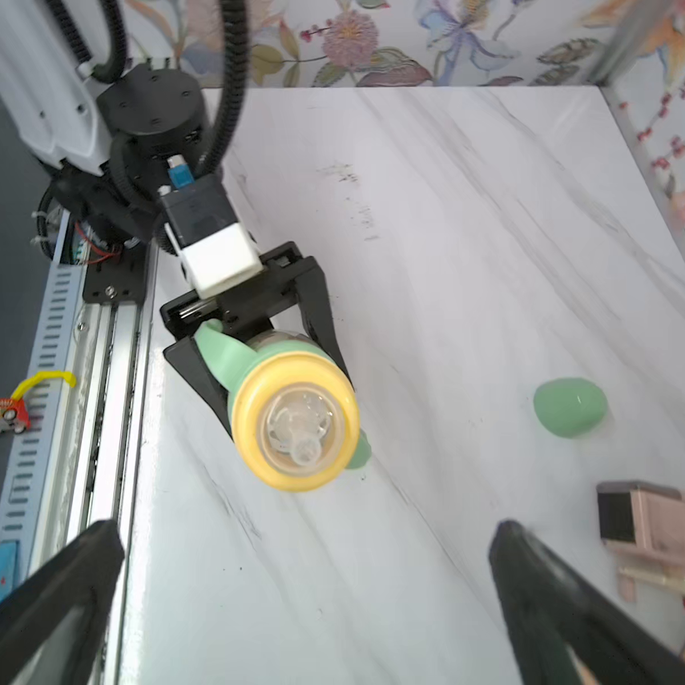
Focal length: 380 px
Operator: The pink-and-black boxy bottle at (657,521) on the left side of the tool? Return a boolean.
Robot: False
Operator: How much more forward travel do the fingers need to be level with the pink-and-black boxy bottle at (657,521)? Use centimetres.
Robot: About 17.4 cm
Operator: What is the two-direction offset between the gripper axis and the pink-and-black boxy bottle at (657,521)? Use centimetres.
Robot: Right by 31.4 cm, down by 20.8 cm
